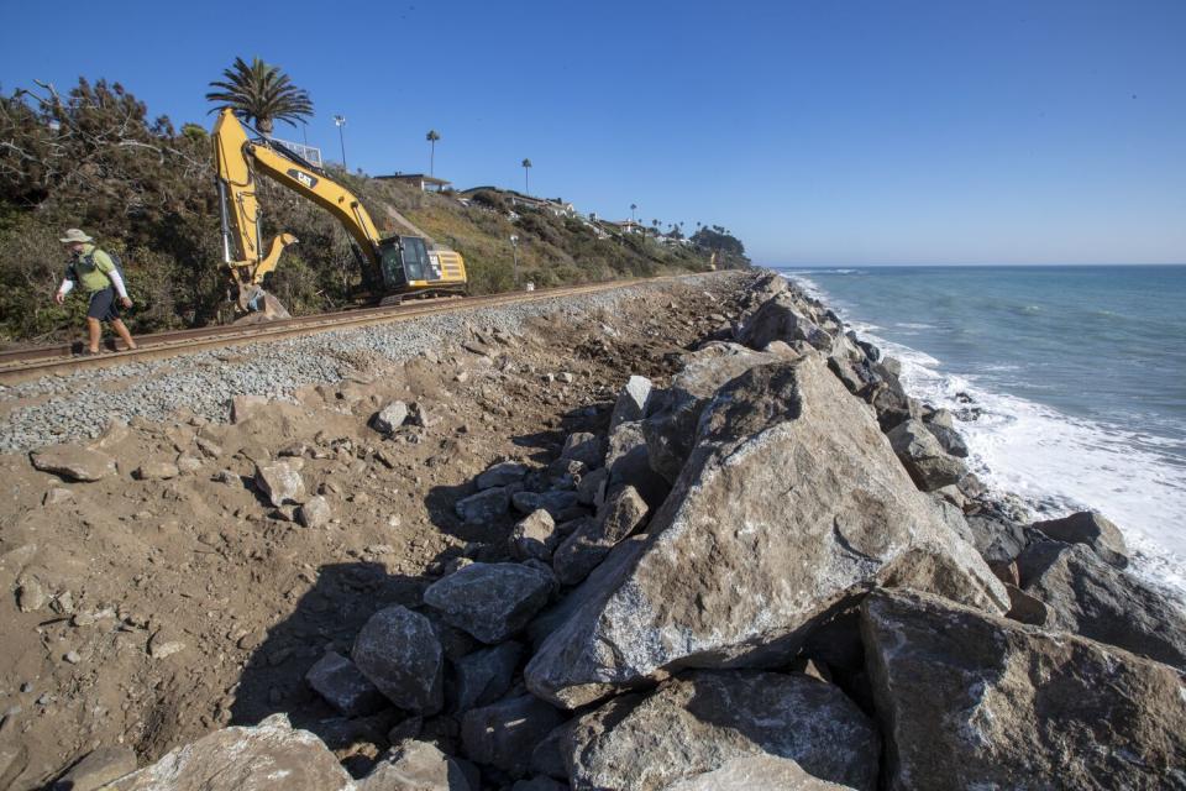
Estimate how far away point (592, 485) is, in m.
5.051
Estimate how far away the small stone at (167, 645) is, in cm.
338.5
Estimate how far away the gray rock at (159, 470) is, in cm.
442.6
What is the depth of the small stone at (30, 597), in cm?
332.8
